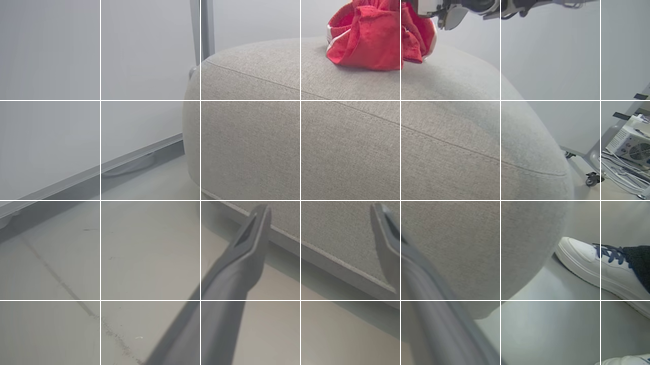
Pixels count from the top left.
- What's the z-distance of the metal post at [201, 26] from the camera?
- about 0.601 m
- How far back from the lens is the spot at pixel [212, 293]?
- about 0.063 m
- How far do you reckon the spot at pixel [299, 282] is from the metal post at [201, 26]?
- about 0.657 m
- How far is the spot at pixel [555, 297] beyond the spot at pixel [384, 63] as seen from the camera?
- about 0.218 m
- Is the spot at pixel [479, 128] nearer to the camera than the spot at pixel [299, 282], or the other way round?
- the spot at pixel [479, 128]
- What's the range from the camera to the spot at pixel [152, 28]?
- about 0.502 m
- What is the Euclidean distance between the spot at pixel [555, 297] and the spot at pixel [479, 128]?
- about 0.544 m
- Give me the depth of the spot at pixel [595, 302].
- about 0.539 m
